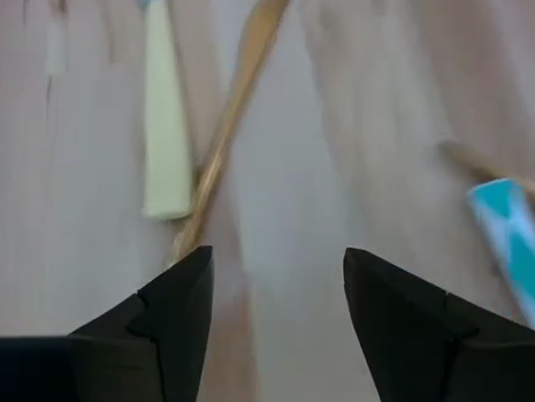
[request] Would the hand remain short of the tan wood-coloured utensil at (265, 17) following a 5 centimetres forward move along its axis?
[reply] Yes.
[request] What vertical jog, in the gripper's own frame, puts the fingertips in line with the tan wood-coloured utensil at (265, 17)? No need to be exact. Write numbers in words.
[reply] Up: eight centimetres.
